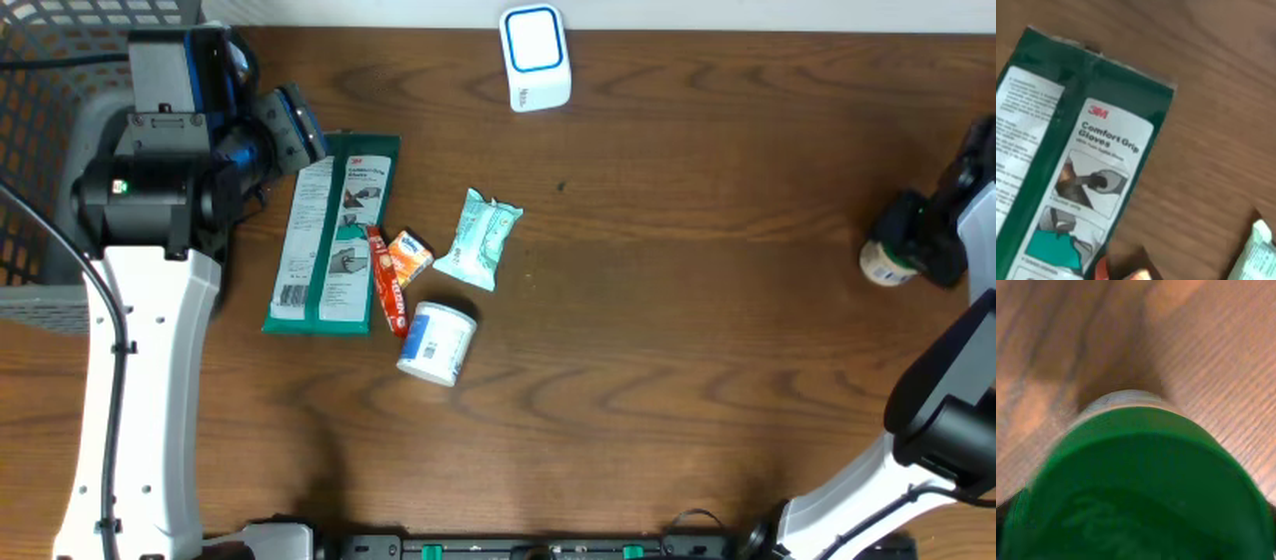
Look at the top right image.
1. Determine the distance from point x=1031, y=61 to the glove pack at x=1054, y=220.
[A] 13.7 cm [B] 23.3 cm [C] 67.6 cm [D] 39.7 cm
[A]
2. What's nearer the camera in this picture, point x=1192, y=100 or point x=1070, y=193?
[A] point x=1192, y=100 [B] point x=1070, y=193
[B]
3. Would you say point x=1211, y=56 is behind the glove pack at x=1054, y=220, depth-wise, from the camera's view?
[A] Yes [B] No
[A]
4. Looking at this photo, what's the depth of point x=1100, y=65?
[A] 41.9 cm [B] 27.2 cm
[A]
